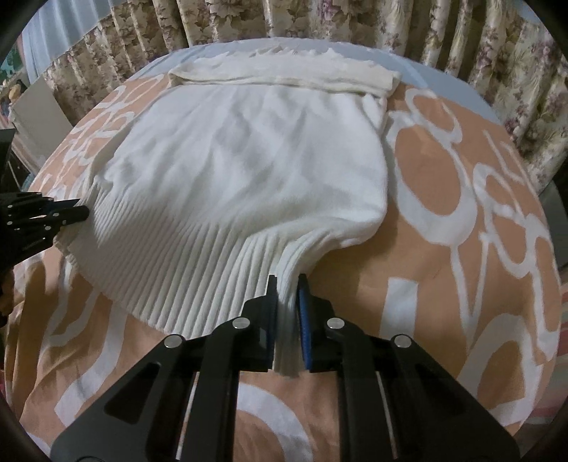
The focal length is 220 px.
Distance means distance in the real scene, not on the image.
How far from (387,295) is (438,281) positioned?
4.6 cm

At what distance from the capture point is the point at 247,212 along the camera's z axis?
15.8 centimetres

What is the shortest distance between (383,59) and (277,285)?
1.781ft

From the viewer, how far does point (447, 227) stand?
151 millimetres

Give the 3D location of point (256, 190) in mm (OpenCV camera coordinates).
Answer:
(-22, -29, 170)

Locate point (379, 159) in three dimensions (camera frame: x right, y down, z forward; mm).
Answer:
(84, -60, 174)

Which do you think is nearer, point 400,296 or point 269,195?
point 400,296

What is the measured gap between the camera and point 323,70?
27.9 cm

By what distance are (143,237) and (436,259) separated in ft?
0.773

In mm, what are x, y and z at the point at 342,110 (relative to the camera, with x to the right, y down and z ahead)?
(68, -136, 224)

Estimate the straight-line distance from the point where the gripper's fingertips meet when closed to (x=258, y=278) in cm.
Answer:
1.8

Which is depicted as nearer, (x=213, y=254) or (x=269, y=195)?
(x=213, y=254)

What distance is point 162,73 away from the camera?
0.408 meters

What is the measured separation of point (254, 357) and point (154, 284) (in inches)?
4.37

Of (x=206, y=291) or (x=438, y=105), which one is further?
(x=438, y=105)

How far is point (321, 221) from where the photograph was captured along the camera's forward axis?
0.146 metres

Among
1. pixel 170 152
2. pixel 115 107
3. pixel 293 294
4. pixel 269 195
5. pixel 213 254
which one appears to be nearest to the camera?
pixel 293 294

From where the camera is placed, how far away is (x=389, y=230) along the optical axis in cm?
15.5

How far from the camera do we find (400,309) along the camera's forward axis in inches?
4.89

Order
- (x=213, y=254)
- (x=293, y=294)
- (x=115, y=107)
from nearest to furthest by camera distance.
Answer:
(x=293, y=294) → (x=213, y=254) → (x=115, y=107)

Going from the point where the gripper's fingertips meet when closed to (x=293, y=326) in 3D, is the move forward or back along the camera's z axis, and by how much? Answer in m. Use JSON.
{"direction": "back", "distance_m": 0.023}

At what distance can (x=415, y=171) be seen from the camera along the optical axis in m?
0.184

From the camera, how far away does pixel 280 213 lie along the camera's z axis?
0.158 metres

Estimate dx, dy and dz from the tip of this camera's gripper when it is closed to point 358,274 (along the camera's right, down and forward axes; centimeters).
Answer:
(4.9, -0.5, 1.1)

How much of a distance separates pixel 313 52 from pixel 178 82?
28.1 centimetres

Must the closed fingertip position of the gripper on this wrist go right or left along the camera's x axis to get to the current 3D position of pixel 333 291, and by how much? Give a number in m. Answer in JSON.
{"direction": "right", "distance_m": 0.031}
